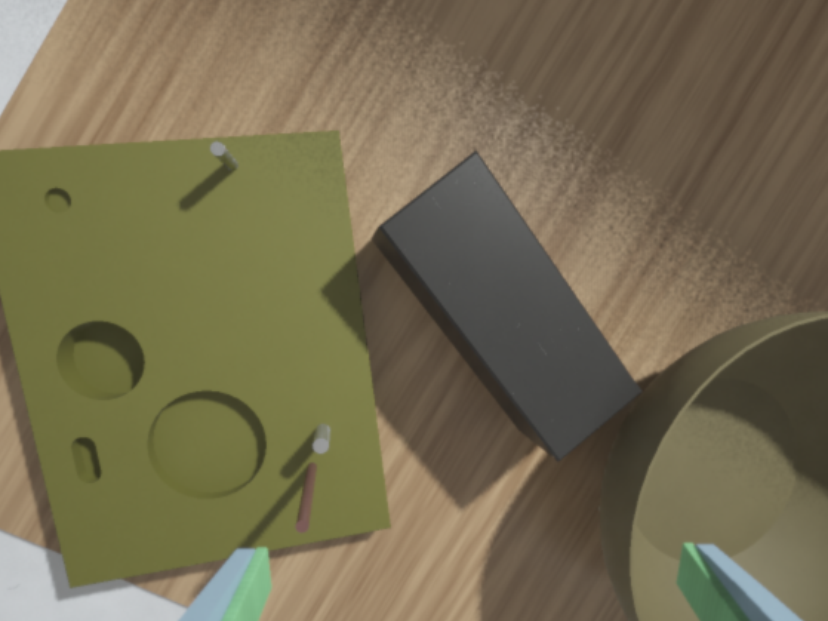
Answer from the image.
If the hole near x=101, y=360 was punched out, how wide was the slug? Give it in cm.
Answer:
3.6
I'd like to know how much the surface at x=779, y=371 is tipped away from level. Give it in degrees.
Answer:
38
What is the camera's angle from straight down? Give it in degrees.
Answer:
8
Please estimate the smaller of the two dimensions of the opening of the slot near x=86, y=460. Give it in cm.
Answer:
1.0
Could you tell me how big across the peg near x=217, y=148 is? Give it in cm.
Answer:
0.5
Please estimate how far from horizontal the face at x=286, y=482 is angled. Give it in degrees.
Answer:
0
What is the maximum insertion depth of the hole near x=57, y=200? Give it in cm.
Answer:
0.4
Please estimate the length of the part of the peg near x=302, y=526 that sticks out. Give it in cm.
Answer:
6.7
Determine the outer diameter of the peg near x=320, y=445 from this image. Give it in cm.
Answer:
0.7
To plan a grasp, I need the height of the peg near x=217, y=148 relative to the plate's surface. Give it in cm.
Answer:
2.9
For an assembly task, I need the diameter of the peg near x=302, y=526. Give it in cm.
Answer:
0.5
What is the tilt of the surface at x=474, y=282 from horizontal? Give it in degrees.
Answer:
0
